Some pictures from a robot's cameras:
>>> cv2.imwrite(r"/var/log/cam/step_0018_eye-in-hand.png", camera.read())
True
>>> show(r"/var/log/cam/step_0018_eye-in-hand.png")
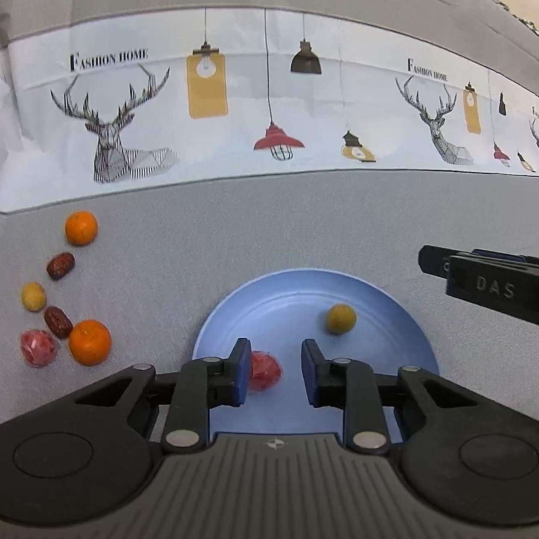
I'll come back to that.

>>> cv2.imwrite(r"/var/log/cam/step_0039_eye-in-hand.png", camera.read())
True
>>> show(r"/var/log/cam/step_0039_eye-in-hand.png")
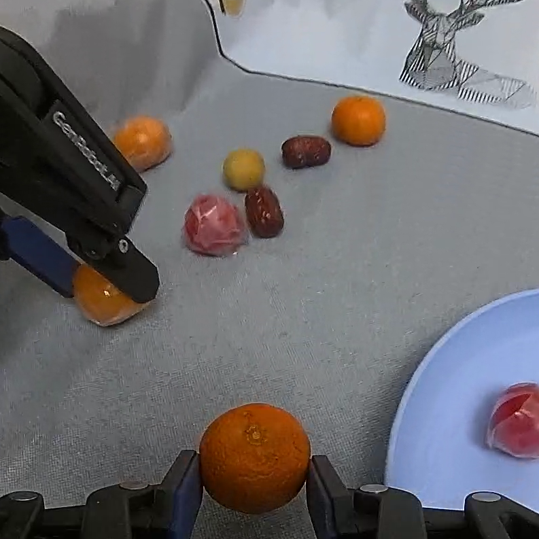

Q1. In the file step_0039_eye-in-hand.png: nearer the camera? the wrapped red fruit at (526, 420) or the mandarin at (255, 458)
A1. The mandarin

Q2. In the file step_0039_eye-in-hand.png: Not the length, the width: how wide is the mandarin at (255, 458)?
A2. About 3.0 cm

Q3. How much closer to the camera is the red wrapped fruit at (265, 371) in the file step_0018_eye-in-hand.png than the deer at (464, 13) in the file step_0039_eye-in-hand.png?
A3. 15.9 cm

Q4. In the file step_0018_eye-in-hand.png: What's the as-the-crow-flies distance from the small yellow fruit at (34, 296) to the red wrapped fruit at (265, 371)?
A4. About 21.9 cm

